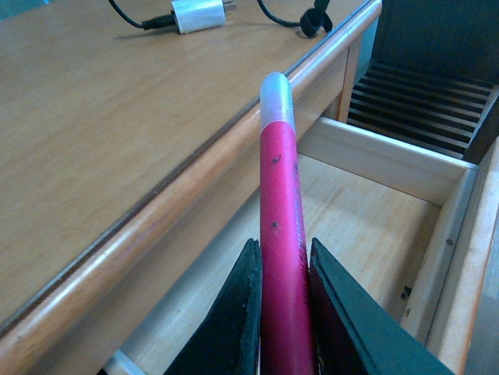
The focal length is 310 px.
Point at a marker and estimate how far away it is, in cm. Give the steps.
Location: (280, 235)
Opposite edges: (260, 224), (303, 223)
Apparent size = sqrt((303 - 260)**2 + (224 - 223)**2) = 43 px
True size ~ 1.4 cm
Distance = focal length * true size / apparent size = 310 * 1.4 / 43 = 10.1 cm
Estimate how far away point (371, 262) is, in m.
0.341
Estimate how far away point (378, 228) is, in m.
0.369
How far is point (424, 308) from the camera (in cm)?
23.6
